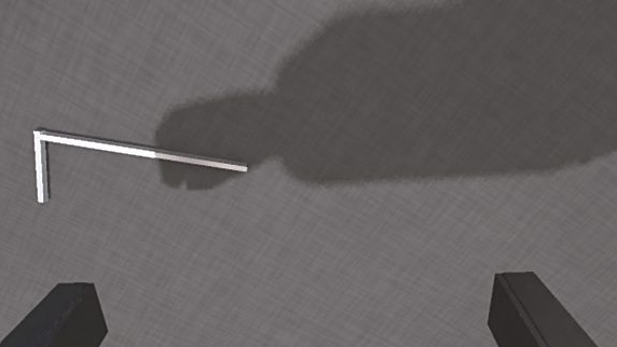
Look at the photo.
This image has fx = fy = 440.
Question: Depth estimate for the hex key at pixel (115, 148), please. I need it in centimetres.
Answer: Looks like 17.2cm.

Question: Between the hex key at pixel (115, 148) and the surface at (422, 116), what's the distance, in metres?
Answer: About 0.122m apart.

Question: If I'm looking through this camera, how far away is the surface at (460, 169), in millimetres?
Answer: Close to 182mm.

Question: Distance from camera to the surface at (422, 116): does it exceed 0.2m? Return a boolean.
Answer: false

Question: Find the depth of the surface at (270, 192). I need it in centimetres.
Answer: About 18.4cm from the camera.

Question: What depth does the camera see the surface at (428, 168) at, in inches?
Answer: The depth is 7.1in.

